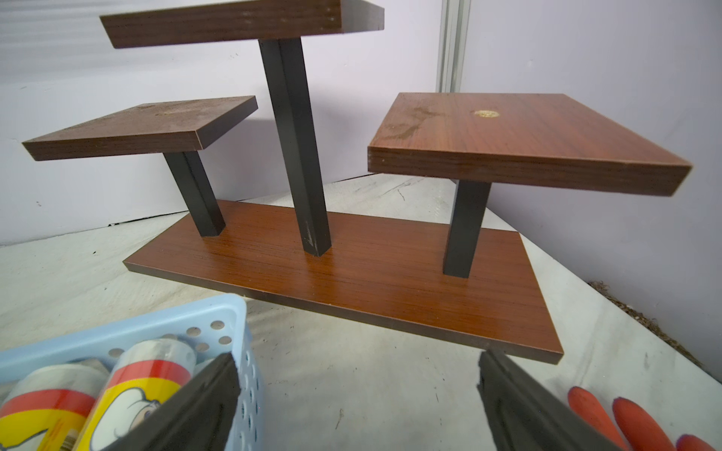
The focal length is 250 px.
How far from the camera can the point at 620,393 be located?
7.36 inches

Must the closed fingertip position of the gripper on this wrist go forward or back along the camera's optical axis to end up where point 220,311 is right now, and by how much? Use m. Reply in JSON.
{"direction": "forward", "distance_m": 0.073}

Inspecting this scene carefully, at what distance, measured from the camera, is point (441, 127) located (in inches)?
6.73

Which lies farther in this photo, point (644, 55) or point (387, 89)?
point (387, 89)

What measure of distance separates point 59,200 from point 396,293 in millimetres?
517

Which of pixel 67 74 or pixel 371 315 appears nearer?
pixel 371 315

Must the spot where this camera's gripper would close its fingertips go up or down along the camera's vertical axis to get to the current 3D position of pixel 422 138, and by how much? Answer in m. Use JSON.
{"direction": "up", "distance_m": 0.097}

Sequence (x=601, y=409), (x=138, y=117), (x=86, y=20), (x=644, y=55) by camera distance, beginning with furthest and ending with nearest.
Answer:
1. (x=86, y=20)
2. (x=138, y=117)
3. (x=644, y=55)
4. (x=601, y=409)

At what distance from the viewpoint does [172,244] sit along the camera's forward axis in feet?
1.12

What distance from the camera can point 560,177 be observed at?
0.430ft

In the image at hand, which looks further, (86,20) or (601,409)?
(86,20)

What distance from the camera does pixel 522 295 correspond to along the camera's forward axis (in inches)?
9.64

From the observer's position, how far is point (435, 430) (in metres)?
0.17

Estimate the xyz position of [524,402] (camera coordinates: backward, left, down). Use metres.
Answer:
(-0.068, -0.045, 0.045)

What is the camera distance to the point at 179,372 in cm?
14.7

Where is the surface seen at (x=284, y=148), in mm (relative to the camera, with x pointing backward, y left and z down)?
(-240, 68, -64)

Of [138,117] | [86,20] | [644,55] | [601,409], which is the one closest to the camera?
[601,409]

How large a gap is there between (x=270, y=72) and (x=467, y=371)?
0.28 m

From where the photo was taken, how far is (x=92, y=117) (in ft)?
1.14

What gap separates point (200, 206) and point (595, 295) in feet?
1.50

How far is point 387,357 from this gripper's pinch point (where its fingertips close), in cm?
13.9

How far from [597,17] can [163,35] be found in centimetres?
36.8

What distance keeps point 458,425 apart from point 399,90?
0.45m

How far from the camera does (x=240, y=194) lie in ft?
1.49

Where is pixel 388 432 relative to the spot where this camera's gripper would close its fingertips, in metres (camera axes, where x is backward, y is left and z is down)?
(-0.080, -0.022, 0.087)

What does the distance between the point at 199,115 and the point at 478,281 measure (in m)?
0.33

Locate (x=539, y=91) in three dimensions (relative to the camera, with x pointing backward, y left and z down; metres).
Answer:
(-0.309, -0.225, -0.147)
